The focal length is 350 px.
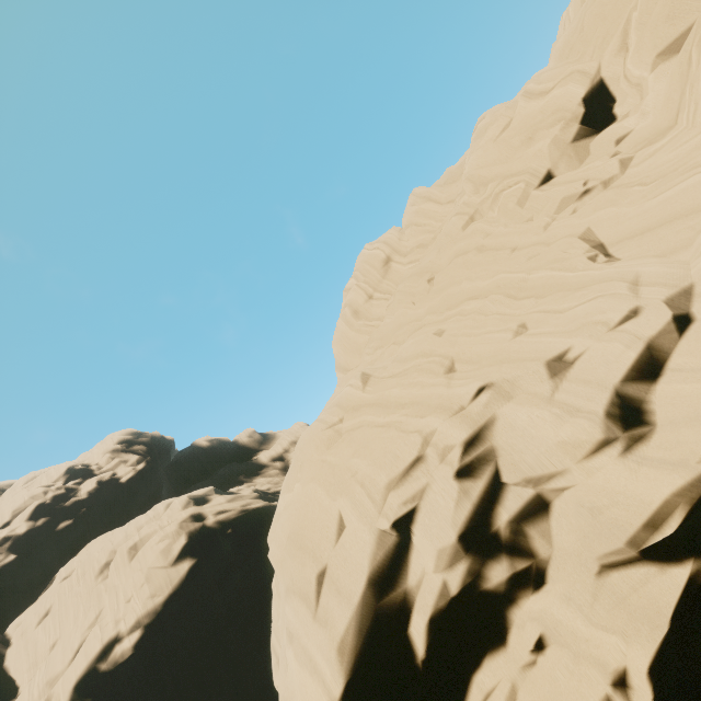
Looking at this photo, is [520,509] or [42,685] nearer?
[520,509]

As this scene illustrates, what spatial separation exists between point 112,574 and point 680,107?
62541mm

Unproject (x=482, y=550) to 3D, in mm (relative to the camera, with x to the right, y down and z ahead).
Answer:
(3095, 4687, 8219)

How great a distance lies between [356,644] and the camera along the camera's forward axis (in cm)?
837

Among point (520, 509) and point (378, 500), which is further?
point (378, 500)

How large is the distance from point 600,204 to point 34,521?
76.9 metres

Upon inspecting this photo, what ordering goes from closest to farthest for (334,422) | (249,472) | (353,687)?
(353,687) → (334,422) → (249,472)

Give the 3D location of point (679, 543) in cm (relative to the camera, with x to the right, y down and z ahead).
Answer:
(640, 376, 681)

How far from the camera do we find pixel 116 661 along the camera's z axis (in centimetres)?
3447

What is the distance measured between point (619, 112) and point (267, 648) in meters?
56.4

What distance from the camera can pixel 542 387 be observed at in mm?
8812

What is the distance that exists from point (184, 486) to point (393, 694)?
74.6 m

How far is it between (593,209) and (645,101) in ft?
16.3

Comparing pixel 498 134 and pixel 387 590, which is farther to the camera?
pixel 498 134

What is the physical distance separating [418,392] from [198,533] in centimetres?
4721

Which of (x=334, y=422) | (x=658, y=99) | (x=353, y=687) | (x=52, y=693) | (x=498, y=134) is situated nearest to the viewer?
(x=353, y=687)

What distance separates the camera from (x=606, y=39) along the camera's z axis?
14953mm

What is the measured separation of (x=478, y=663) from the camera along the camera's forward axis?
8.28 m

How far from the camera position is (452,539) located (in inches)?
320

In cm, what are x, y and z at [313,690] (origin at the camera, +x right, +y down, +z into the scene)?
(-89, 825, 850)

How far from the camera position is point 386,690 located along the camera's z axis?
8.35 meters

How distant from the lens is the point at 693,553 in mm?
6715

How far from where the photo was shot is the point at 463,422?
8805 millimetres
